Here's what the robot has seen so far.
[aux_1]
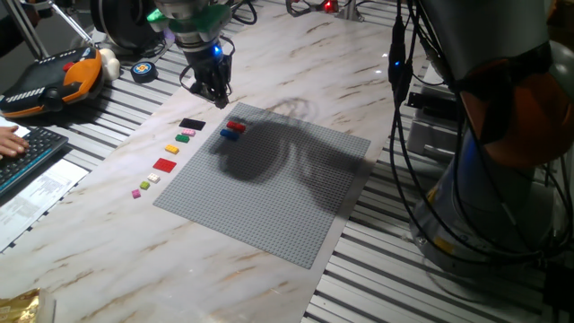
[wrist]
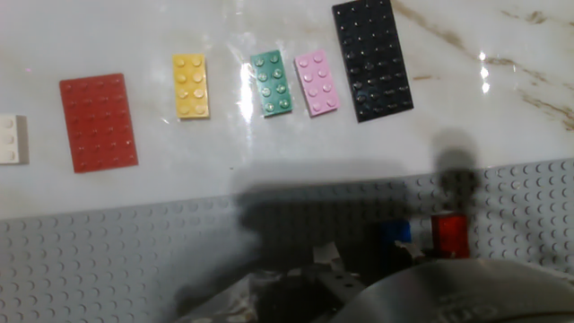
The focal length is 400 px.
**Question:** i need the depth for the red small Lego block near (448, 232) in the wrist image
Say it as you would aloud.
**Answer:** twenty-three centimetres

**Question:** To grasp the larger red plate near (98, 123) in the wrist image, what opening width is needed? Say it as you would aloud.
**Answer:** three centimetres

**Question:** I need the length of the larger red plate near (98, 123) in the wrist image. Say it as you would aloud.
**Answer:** five centimetres

